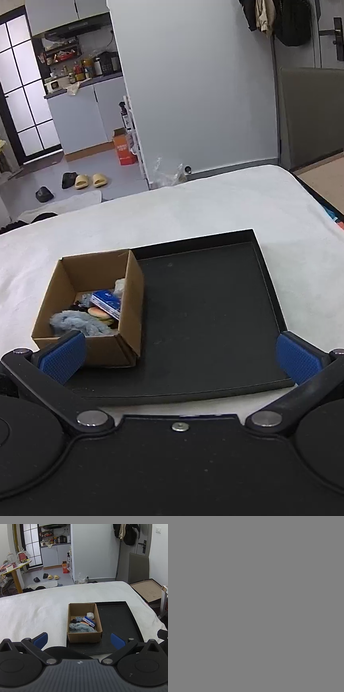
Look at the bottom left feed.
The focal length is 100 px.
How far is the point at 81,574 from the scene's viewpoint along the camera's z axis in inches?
67.10

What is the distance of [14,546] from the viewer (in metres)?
1.138

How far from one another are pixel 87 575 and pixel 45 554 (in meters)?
1.530

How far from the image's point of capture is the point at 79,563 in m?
1.620

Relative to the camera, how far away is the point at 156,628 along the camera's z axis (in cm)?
49.1

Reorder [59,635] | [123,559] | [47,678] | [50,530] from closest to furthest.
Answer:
1. [47,678]
2. [59,635]
3. [123,559]
4. [50,530]

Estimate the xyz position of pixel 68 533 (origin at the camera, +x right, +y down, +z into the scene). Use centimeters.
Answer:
(-45.6, -233.7, 233.3)

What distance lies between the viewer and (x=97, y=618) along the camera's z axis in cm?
48.4

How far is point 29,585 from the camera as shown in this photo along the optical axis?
1859 millimetres

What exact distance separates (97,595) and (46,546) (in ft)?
7.808

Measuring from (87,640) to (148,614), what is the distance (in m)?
0.494

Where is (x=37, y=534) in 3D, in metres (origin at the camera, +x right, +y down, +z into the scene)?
(-1.434, -2.357, 2.099)

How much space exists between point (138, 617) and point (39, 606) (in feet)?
2.321

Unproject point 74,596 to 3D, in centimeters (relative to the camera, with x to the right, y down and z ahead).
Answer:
(-7.2, -9.1, 76.2)

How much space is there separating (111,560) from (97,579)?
19.85 inches

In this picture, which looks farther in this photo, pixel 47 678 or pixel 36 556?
pixel 36 556

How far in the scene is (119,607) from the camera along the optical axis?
0.642m

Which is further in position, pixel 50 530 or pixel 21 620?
pixel 50 530

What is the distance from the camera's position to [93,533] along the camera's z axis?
1.289 m

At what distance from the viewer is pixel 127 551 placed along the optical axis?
4.408 feet

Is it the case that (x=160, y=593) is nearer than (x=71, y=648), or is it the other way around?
(x=71, y=648)

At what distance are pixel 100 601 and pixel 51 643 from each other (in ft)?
1.496

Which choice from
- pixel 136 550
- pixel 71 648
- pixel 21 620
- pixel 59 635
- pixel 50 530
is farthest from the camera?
pixel 50 530
